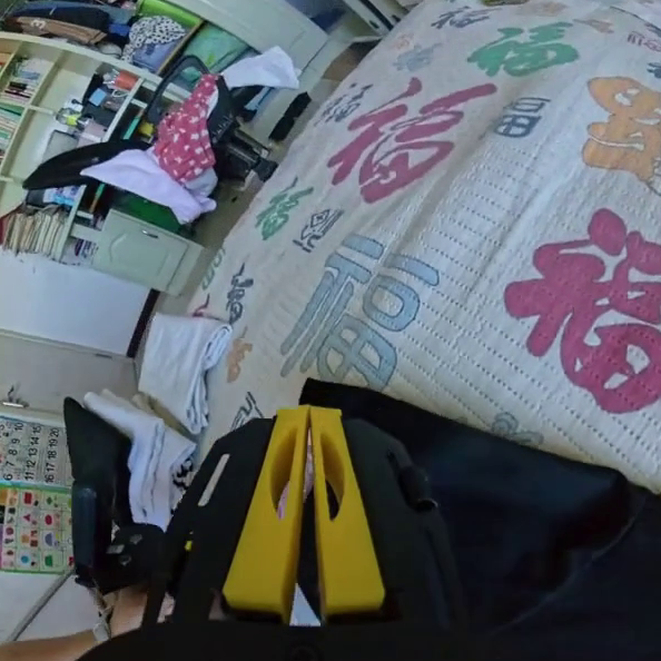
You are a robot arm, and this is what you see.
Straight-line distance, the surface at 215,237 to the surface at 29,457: 160.1 centimeters.
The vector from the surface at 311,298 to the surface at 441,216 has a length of 15.0 centimeters.
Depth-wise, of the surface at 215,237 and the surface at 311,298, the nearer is the surface at 311,298.
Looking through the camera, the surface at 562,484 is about 13.1 centimeters away.
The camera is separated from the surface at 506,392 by 18.1 centimeters.
